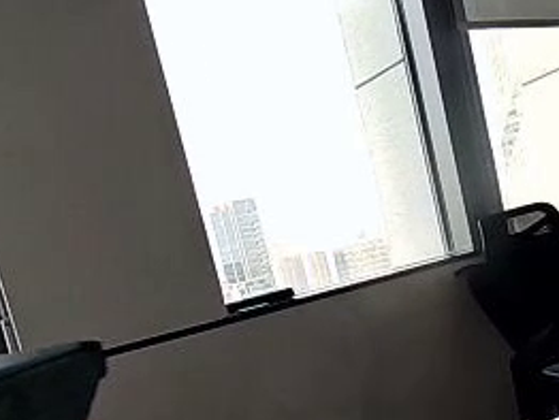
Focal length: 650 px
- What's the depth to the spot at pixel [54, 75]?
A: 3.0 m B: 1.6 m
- B
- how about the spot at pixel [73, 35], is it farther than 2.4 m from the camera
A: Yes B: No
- B
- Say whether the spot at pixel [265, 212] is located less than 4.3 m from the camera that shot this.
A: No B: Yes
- B
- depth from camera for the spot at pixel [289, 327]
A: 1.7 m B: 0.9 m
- A
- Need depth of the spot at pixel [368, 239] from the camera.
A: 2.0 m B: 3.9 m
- A
